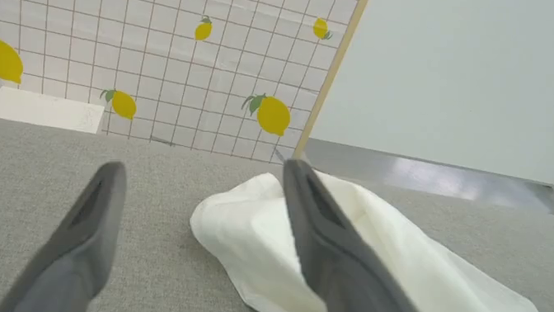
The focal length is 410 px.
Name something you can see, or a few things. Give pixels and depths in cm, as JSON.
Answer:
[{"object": "plain white panel", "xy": [528, 11], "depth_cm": 117.8}]

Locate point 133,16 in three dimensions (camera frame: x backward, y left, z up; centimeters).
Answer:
(-76.3, 28.1, 28.0)

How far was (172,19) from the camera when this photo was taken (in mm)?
786

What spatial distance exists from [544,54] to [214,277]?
4.284ft

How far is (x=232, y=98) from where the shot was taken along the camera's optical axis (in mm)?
908

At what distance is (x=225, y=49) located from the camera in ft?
2.770

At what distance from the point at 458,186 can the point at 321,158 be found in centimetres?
49.9

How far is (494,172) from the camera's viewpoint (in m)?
1.467

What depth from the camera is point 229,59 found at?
0.858 meters

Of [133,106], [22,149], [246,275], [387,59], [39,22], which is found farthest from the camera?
[387,59]

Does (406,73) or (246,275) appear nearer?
(246,275)

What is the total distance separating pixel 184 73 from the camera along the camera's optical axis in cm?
85.1

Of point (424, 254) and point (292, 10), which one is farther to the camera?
point (292, 10)

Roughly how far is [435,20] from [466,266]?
934 millimetres

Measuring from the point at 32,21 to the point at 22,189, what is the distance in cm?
62.0

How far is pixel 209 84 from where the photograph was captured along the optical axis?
0.877 metres

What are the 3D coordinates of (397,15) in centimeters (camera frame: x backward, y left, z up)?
(-110.0, -29.6, 35.6)

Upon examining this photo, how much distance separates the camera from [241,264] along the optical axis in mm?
263
